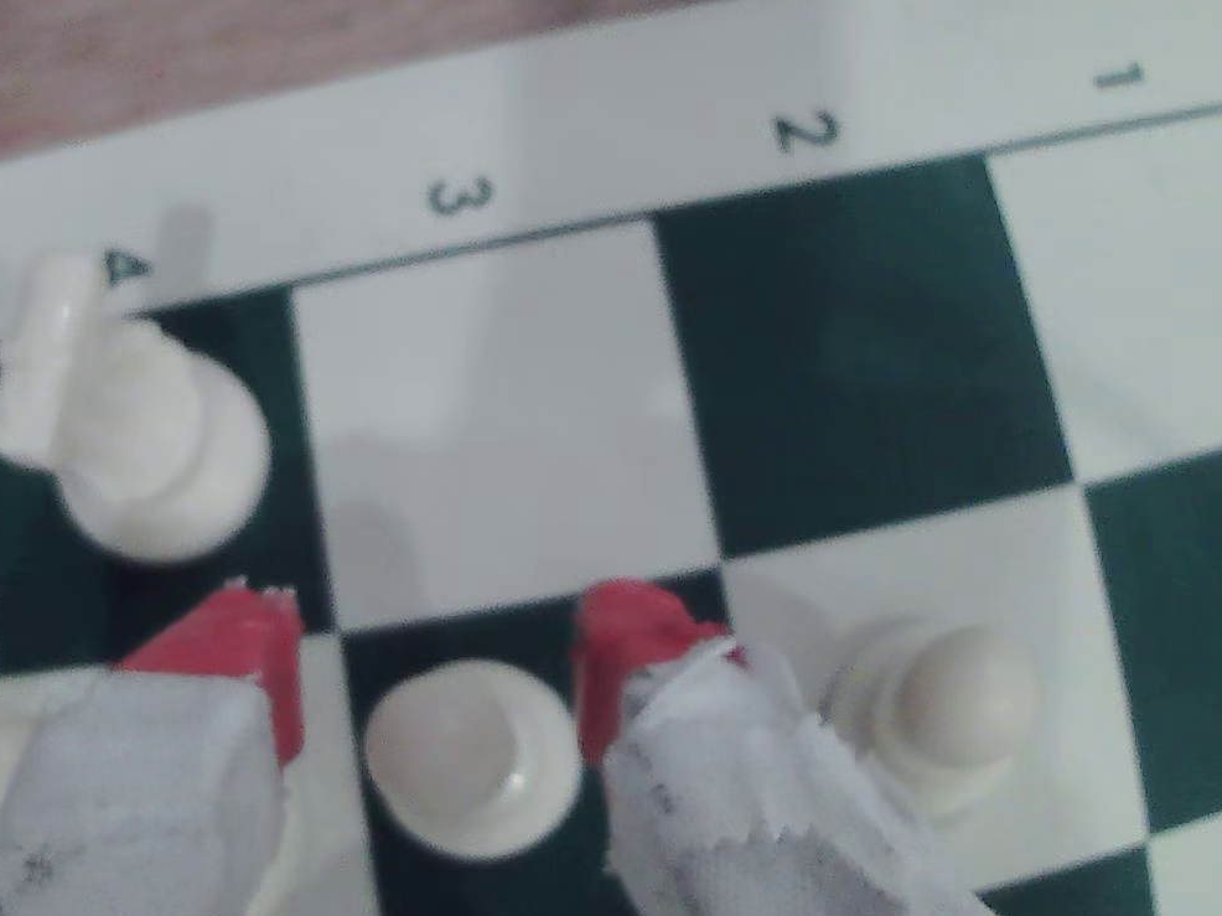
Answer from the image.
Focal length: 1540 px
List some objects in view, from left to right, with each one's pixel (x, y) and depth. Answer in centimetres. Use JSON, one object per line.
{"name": "white chess pawn", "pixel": [476, 759], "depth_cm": 13.0}
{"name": "white chess pawn", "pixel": [947, 717], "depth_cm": 10.7}

